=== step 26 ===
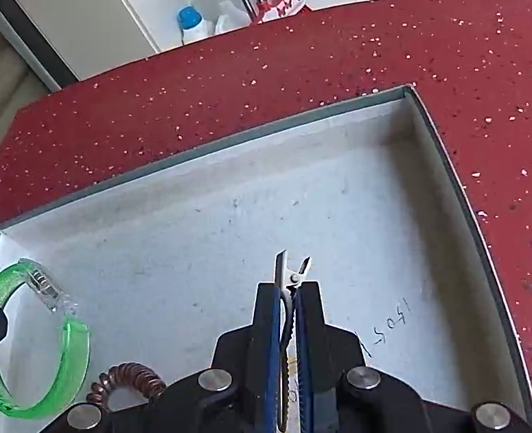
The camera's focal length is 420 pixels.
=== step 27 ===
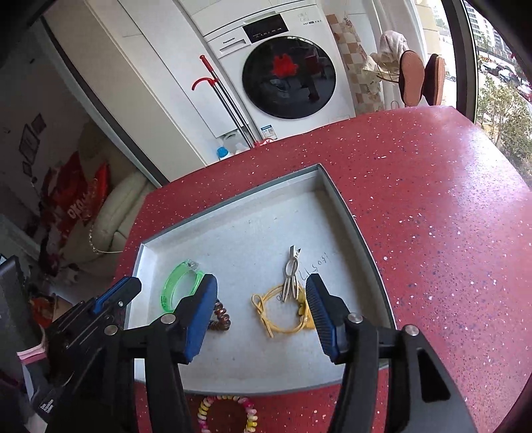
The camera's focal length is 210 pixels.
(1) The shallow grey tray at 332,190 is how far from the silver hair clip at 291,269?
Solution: roughly 9.2 centimetres
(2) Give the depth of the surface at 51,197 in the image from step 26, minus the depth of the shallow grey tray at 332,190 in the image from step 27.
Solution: 11.9 centimetres
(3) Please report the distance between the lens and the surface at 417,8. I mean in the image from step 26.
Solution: roughly 27.4 centimetres
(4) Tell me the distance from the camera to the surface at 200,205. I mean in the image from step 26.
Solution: roughly 24.4 centimetres
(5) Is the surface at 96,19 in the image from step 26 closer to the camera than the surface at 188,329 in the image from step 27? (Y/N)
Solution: N
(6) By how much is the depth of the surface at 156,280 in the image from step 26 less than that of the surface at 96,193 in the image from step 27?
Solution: 82.1 centimetres
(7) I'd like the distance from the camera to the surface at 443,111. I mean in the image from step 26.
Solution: roughly 21.9 centimetres
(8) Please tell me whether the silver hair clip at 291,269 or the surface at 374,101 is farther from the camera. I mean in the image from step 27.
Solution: the surface at 374,101
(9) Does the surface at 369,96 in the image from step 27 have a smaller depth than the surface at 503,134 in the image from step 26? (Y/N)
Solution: N
